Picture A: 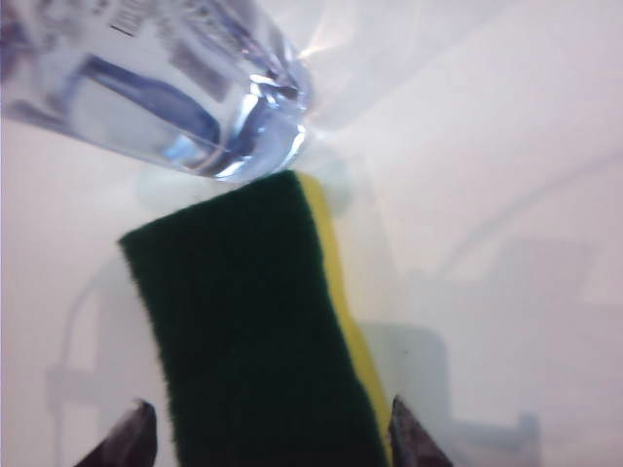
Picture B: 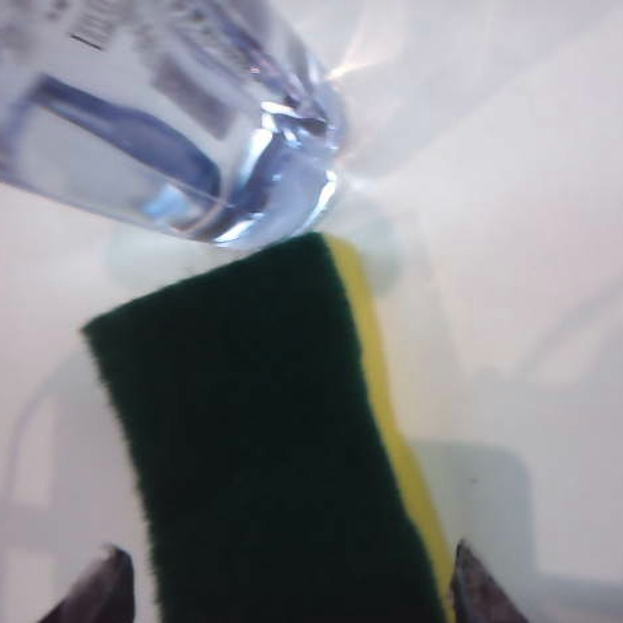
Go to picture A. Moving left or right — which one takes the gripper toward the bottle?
left
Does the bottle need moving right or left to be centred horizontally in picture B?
right
